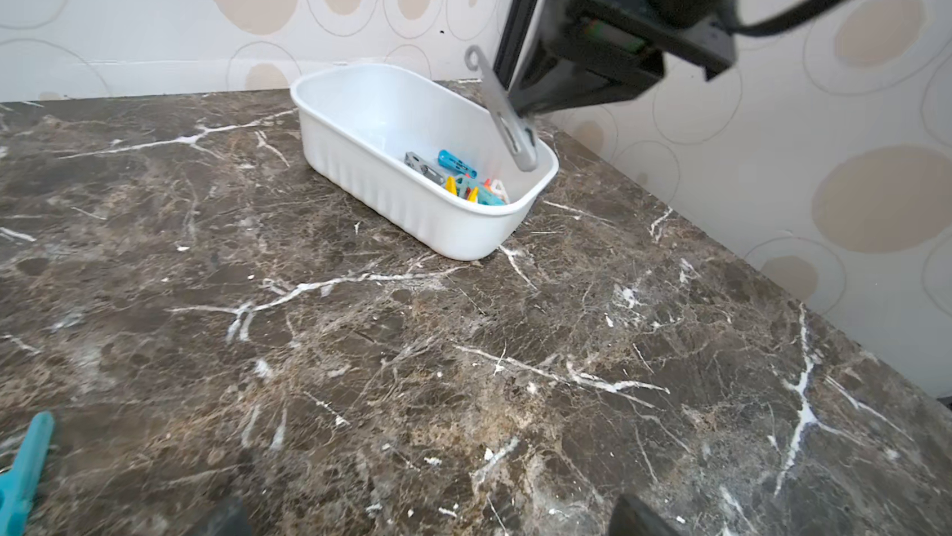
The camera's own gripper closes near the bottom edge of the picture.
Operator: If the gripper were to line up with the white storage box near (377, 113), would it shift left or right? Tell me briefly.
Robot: Left, that's it.
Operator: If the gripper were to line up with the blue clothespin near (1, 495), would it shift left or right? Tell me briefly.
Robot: Left, that's it.
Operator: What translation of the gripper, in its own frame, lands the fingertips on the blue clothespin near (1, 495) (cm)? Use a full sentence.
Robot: Move the gripper 18.9 centimetres to the left, 5.9 centimetres down and 5.1 centimetres forward.
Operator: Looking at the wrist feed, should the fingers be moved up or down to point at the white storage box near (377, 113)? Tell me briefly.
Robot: Up, as the camera sees it.
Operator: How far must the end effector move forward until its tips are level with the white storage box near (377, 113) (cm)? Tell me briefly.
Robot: 43.5 centimetres in the pointing direction.
